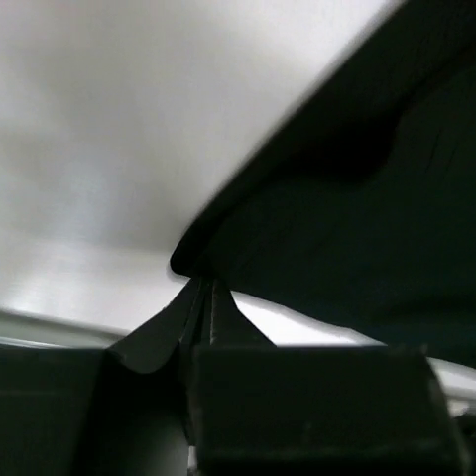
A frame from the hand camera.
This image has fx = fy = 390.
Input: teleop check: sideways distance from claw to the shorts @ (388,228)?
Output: right by 3 in
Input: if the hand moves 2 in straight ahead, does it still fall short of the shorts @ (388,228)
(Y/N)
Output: N
